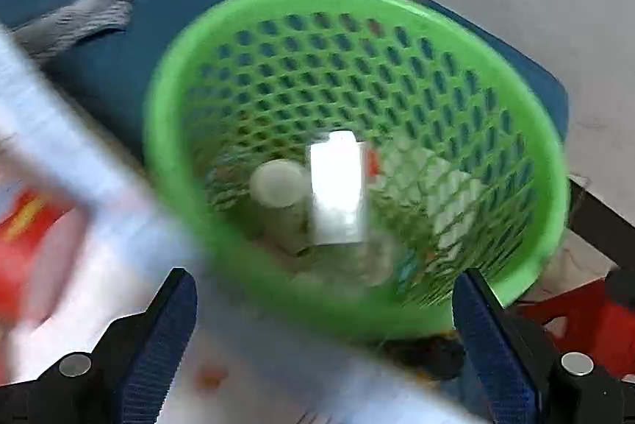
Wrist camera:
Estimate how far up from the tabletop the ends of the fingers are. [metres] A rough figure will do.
I'd estimate 0.08 m.

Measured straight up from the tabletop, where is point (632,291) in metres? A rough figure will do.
Its height is 0.08 m.

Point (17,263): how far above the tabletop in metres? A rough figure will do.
It's 0.05 m up.

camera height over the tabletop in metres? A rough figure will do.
It's 0.21 m up.

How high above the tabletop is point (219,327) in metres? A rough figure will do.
It's 0.00 m up.

